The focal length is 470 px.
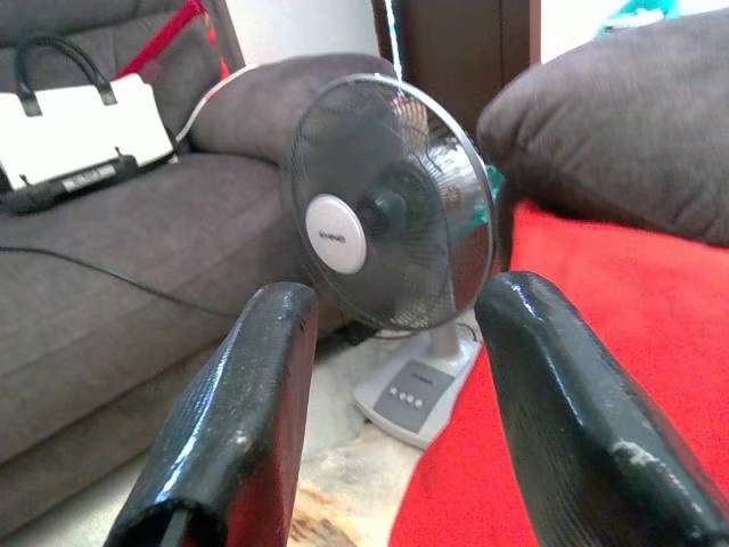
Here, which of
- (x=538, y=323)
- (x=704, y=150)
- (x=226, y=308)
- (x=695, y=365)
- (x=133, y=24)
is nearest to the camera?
(x=538, y=323)

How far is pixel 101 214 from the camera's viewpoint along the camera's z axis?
2.261ft

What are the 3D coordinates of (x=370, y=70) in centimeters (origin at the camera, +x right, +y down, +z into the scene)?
(0.7, -34.5, 78.7)

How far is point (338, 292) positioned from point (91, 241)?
0.356 m

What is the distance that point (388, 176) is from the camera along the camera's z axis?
21.15 inches

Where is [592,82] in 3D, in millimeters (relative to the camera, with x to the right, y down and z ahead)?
(171, -143, 347)

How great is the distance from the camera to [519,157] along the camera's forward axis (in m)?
0.389

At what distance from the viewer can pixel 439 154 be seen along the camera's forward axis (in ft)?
1.657

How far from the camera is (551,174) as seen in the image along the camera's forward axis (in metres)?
0.369

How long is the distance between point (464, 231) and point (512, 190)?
9.5cm

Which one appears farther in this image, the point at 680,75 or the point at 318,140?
the point at 318,140

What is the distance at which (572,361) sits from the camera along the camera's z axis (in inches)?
2.62

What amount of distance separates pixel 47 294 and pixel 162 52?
2.099 ft

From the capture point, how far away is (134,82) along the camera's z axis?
2.992 feet

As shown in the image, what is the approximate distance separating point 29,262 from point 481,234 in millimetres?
588

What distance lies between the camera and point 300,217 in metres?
0.624

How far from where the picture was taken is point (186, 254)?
677mm

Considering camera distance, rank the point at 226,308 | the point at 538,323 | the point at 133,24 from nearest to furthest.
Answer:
1. the point at 538,323
2. the point at 226,308
3. the point at 133,24

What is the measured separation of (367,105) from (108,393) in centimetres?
53.6

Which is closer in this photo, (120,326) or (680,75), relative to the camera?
(680,75)

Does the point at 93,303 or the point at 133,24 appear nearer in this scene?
the point at 93,303

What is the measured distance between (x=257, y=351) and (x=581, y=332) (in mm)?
51

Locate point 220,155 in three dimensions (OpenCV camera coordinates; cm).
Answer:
(-28.1, -22.4, 88.8)
